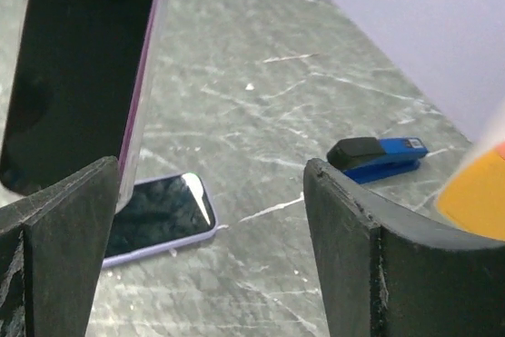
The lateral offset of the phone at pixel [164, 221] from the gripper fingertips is six centimetres left.
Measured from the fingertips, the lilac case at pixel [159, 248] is twenty-five centimetres away.
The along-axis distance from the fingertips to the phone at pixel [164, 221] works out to nine centimetres.
